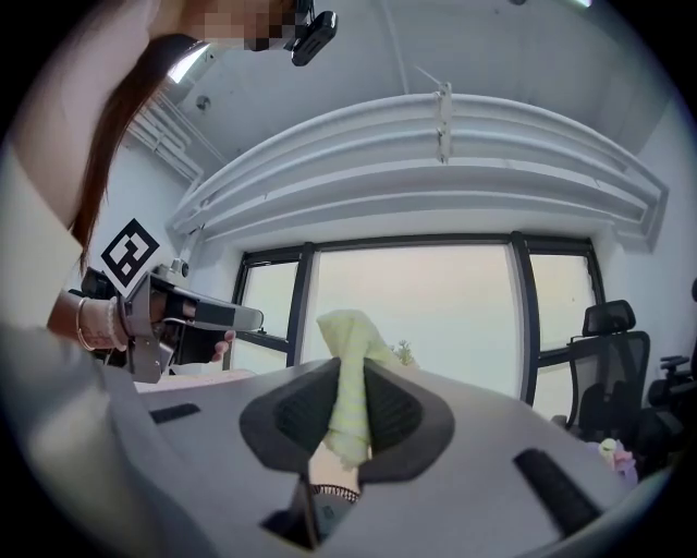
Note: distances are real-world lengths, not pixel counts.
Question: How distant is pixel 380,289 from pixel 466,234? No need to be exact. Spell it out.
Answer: Seventy-six centimetres

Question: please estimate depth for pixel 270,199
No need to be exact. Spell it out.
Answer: One hundred twenty-one centimetres

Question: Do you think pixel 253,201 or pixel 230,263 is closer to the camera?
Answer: Pixel 253,201

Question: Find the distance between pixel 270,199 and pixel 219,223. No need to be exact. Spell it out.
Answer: Eighty-eight centimetres

